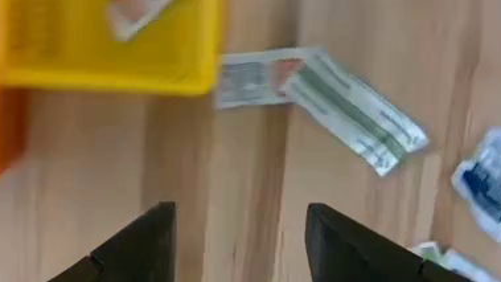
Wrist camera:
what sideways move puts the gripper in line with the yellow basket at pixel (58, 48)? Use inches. left by 3.9 in
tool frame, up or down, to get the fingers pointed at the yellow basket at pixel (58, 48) up
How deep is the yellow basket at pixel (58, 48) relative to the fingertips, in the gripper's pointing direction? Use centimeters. 16.6 cm
